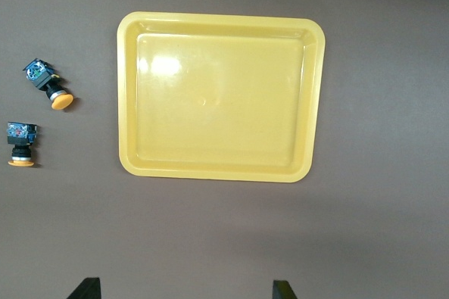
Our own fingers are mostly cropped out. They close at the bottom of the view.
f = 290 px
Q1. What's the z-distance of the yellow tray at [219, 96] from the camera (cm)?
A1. 51.2 cm

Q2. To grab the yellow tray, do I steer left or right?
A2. right

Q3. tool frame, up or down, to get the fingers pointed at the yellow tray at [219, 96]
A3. up

